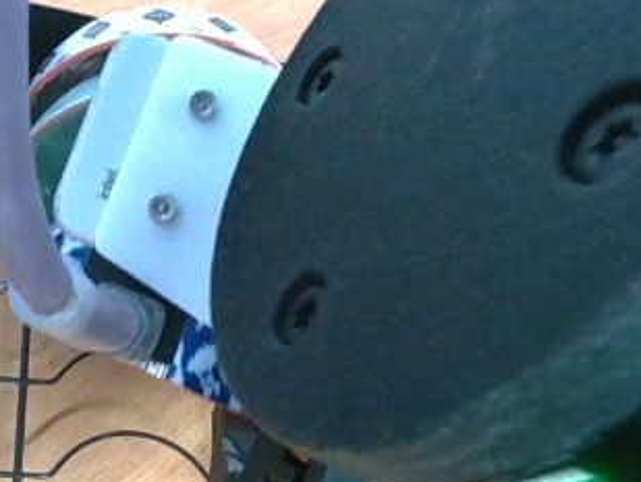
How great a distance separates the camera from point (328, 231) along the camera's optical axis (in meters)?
0.069

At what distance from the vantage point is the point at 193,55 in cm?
14.5

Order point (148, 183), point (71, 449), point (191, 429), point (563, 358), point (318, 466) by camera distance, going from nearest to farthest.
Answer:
point (563, 358) < point (148, 183) < point (318, 466) < point (71, 449) < point (191, 429)

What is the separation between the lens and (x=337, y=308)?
64 millimetres

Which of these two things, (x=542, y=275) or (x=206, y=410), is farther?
(x=206, y=410)

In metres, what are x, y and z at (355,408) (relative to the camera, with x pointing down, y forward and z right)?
(0.012, 0.057, 0.002)

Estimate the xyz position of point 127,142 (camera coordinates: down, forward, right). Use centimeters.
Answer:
(-1.8, 14.6, -3.5)

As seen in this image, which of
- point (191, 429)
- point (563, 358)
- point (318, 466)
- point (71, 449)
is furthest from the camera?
point (191, 429)

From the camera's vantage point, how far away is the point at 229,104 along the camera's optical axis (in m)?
0.146

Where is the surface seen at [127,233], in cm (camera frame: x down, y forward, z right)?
(-0.1, 14.3, -3.5)

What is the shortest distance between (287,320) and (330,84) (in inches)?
0.97

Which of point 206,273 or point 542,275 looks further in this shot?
point 206,273

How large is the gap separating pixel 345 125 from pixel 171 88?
0.253 ft

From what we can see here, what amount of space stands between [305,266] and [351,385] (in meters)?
0.014

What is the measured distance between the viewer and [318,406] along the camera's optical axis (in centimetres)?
6.1

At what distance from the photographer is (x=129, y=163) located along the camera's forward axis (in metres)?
0.143

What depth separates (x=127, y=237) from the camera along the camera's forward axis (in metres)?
0.144

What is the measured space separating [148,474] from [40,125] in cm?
14.0

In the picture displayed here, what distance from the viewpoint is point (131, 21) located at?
0.277 m

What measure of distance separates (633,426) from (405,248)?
2.0 cm

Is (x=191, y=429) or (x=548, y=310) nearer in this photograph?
(x=548, y=310)

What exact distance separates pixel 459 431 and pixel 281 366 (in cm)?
2.0

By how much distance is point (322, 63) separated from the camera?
0.280 feet
